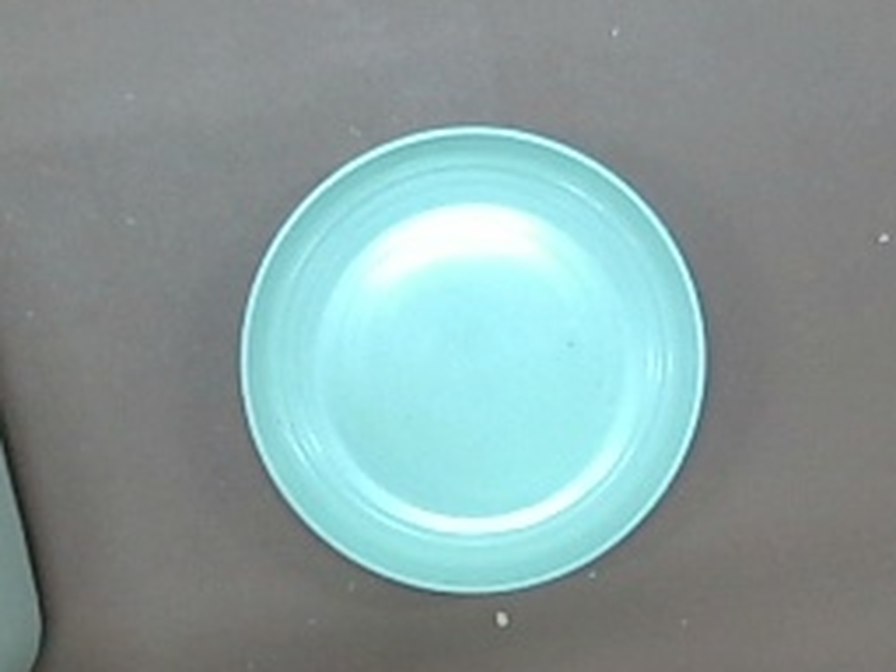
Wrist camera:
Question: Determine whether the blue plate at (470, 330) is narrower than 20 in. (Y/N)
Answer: Y

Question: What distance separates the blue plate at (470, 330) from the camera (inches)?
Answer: 23.3

